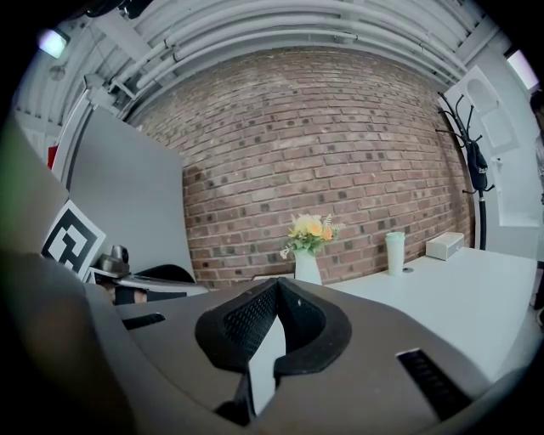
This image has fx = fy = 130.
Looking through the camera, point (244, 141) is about 60.3 cm away.
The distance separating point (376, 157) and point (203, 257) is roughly 105.4 cm.
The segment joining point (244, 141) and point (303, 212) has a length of 47.5 cm.
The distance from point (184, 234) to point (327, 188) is 71.7 cm.
